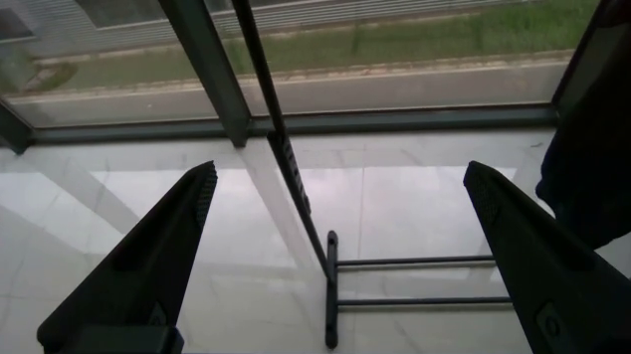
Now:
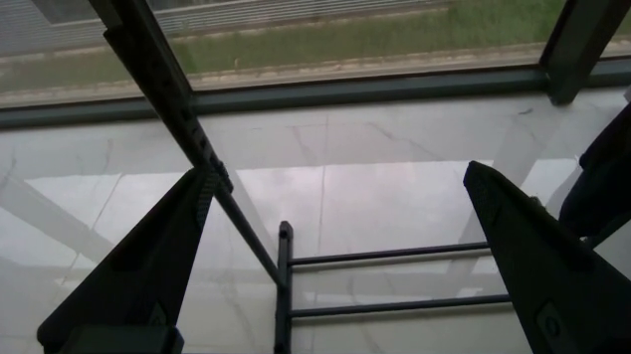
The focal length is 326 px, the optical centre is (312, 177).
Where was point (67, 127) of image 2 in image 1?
[146, 142]
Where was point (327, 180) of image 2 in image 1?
[366, 198]
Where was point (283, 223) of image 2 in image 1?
[330, 232]
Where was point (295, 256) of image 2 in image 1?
[339, 258]
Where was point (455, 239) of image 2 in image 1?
[474, 251]
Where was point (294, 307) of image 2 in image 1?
[339, 298]
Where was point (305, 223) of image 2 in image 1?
[347, 232]
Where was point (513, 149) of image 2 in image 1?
[522, 178]
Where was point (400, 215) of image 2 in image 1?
[425, 230]
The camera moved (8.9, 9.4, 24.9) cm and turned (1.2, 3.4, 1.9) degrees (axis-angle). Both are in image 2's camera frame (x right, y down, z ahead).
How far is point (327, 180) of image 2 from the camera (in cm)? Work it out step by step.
Match in image 1: (366, 198)
Lens distortion: small
Without the rotation = (366, 198) rotated by (-1.2, -3.4, -1.9) degrees = (347, 203)
Shift in y = 203 - 180 = 23 px
Pixels from centre = 203 - 177 = 26 px
Depth = (focal length * move down - pixels from centre * move ahead) / shift = (326 * 9.4 - 26 * 24.9) / 23 = (3064.4 - 647.4) / 23 = 2417 / 23 = 105.1 cm
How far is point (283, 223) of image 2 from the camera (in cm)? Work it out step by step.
Match in image 1: (330, 232)
Lens distortion: small
Without the rotation = (330, 232) rotated by (-1.2, -3.4, -1.9) degrees = (313, 239)
Shift in x = 313 - 283 = 30 px
Pixels from centre = 313 - 312 = 1 px
Depth = (focal length * move right - pixels from centre * move ahead) / shift = (326 * 8.9 - 1 * 24.9) / 30 = (2901.4 - 24.9) / 30 = 2876.5 / 30 = 95.9 cm
